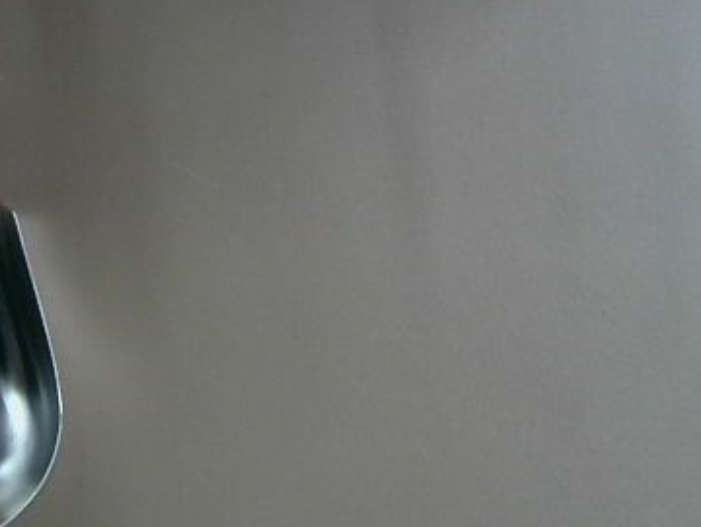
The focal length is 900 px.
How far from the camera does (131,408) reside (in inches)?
15.34

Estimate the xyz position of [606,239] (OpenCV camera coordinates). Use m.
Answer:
(0.115, -0.011, 0.416)

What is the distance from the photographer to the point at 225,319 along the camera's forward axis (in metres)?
0.396

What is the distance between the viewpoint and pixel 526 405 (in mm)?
409

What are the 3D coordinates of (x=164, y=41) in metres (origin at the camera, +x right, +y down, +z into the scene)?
(-0.082, -0.098, 0.397)

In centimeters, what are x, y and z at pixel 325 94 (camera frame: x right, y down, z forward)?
(-1.1, -7.6, 40.4)

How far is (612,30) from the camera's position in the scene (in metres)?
0.420

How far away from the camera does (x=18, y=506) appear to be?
349 millimetres

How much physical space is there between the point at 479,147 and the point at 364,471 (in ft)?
0.504

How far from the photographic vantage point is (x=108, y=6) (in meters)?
0.395

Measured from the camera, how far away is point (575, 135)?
0.416 m

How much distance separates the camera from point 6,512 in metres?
0.349

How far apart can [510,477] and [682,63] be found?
203 millimetres

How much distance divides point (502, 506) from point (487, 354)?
68 mm

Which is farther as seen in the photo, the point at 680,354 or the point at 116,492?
the point at 680,354

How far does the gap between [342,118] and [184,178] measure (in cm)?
7.5

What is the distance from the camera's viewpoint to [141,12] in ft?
1.300

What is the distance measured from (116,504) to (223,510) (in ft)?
0.154

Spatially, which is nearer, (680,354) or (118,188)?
(118,188)

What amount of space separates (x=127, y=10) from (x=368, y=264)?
0.155m
